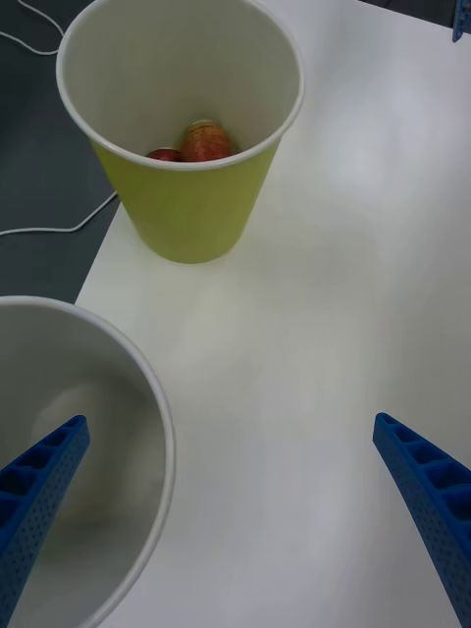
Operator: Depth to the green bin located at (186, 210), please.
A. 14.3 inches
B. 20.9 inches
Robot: A
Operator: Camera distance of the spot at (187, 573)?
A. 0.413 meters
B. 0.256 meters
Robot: A
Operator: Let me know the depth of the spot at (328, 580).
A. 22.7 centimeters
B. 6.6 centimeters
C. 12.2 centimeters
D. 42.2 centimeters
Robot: D
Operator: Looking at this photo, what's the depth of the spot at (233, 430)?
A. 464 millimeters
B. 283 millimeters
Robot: A
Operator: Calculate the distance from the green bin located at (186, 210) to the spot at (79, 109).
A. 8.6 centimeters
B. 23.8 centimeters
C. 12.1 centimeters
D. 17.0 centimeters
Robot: C
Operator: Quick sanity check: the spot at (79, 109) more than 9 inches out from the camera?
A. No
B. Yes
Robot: B
